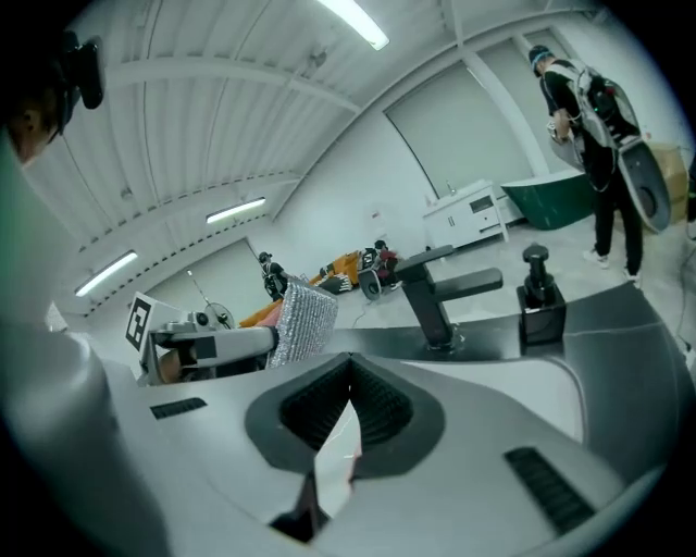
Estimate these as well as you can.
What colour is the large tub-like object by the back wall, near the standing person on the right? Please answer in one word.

Green

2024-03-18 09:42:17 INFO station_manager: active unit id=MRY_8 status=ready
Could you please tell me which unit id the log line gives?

The unit id is MRY_8.

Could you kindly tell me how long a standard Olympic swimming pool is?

50 metres

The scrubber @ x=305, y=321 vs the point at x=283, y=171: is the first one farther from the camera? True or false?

false

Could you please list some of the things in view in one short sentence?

There are people wearing backpack-like gear, a pump-topped bottle, a sparkly pad, a cabinet and ceiling lights.

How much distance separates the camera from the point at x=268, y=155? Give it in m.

2.15 m

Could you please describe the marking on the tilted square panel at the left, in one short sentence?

It has a blocky black-and-white pattern, like a printed tracking marker.

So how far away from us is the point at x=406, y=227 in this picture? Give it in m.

2.75 m

